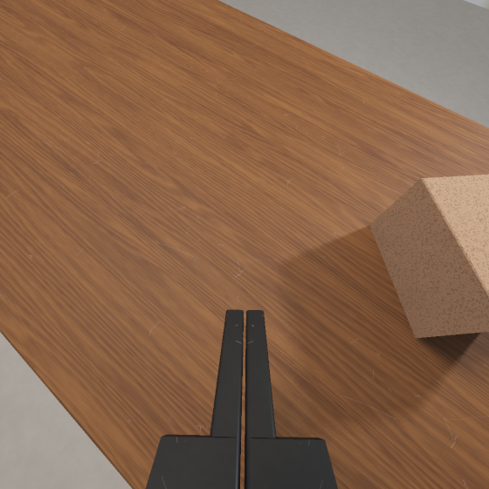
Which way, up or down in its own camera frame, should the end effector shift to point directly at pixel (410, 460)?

down

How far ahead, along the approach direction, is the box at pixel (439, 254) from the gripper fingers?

7.2 cm

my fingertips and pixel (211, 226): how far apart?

13.9 cm

